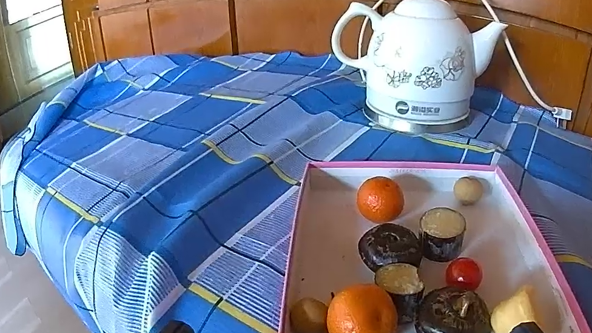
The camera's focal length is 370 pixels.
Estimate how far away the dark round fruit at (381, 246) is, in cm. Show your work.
Real size ≈ 4.4 cm
Edge pixels: (358, 250), (420, 242)
Apparent size = √((420 - 358)² + (250 - 242)²) = 63 px
Depth = focal length · real size / apparent size = 370 · 4.4 / 63 = 25.8 cm
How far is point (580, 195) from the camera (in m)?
0.37
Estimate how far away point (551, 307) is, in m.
0.23
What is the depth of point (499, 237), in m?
0.30
